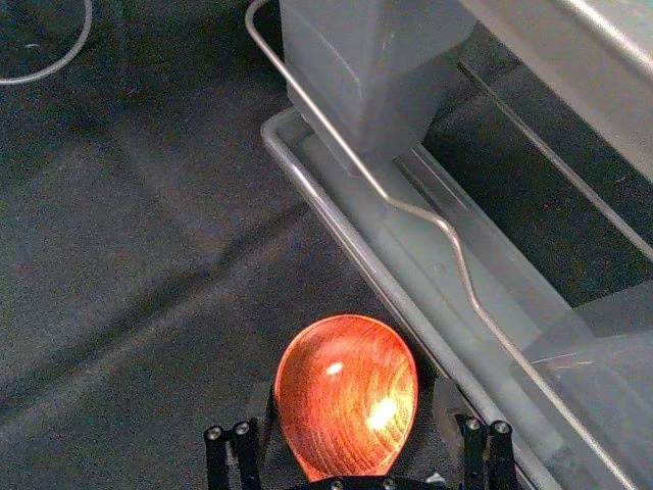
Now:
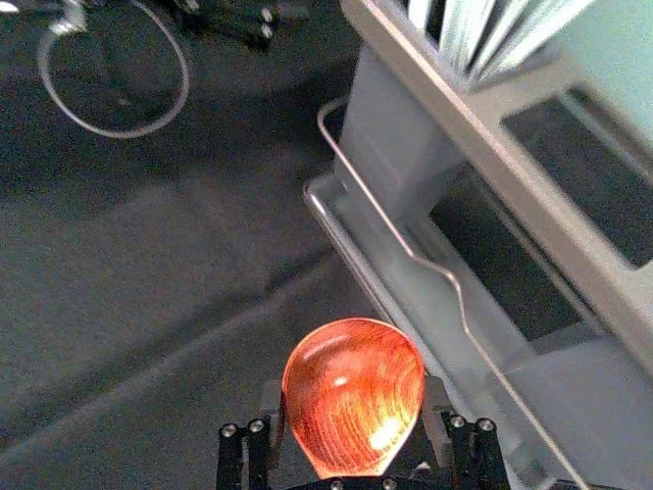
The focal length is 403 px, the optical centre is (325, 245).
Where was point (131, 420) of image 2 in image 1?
[53, 444]
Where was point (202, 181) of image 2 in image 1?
[134, 134]
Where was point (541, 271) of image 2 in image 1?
[584, 210]
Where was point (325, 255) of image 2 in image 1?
[294, 215]
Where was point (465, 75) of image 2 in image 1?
out of view
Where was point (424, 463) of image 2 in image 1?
[434, 477]
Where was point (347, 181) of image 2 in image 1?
[303, 109]
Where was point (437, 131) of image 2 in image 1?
out of view
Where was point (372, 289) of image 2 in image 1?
[355, 253]
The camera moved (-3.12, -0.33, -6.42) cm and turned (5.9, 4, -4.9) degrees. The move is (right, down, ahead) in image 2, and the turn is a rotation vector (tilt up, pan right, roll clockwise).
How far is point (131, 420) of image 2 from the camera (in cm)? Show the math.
Match in image 1: (53, 444)
Lens distortion: small
Corrected for the turn = (53, 444) rotated by (-5.9, -4, 4.9) degrees = (-28, 483)
Shift in x = -28 - 131 = -159 px
Pixels from centre = -28 - 325 = -353 px
Depth = (focal length × move right - pixels from centre × move ahead) / shift = (403 × (-3.12) - (-353) × (-6.42)) / (-159) = (-1257.36 - 2266.26) / (-159) = -3523.62 / (-159) = 22.2 cm
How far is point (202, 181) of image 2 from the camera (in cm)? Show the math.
Match in image 1: (134, 134)
Lens distortion: small
Corrected for the turn = (134, 134) rotated by (-5.9, -4, 4.9) degrees = (112, 157)
Shift in x = 112 - 202 = -90 px
Pixels from centre = 112 - 325 = -213 px
Depth = (focal length × move right - pixels from centre × move ahead) / shift = (403 × (-3.12) - (-213) × (-6.42)) / (-90) = (-1257.36 - 1367.46) / (-90) = -2624.82 / (-90) = 29.2 cm
